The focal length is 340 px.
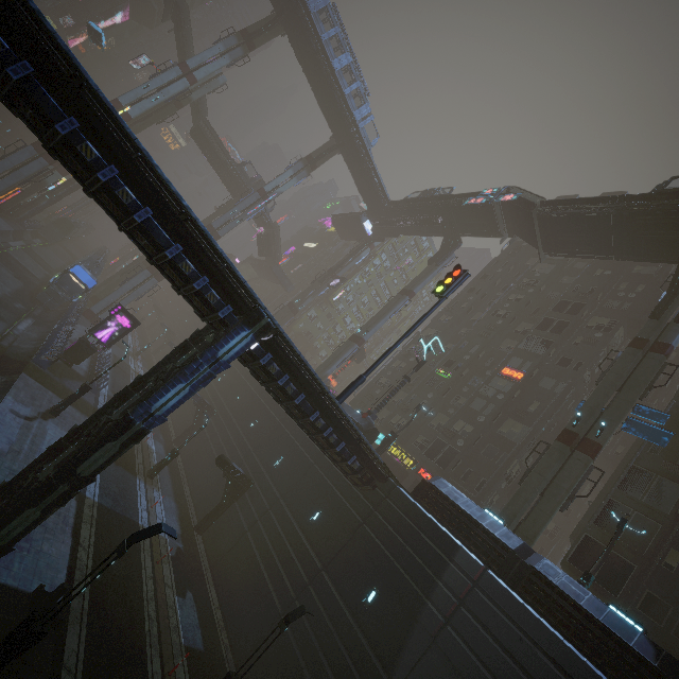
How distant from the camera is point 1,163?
112 feet

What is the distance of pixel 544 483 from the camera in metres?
20.4

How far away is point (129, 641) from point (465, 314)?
41986mm

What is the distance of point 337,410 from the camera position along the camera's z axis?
59.4 ft

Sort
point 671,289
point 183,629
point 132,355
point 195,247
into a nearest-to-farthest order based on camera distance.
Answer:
point 195,247
point 183,629
point 671,289
point 132,355

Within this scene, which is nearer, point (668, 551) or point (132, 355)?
point (668, 551)

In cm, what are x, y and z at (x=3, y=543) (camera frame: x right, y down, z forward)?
(-1093, 665, 1105)

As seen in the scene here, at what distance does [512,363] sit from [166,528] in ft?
110

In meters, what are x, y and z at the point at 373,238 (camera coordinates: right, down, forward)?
(5.87, -17.26, 57.84)

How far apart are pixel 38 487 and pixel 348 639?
14137 millimetres

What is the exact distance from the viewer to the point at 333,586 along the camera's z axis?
17.6 metres

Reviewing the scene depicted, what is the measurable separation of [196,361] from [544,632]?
16454 mm

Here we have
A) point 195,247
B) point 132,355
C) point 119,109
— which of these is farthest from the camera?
point 132,355

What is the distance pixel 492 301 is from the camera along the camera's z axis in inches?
1762

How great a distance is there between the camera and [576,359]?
32.8 meters

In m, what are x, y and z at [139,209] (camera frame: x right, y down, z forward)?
(-6.26, -4.07, 10.62)

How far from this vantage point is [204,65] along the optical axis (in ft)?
134

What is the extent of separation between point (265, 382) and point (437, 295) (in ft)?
33.3

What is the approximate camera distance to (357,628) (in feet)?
51.1

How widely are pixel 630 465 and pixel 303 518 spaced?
72.7ft

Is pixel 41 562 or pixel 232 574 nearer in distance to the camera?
pixel 41 562

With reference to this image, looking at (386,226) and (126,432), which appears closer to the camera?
(126,432)

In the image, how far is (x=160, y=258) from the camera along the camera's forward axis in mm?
11375
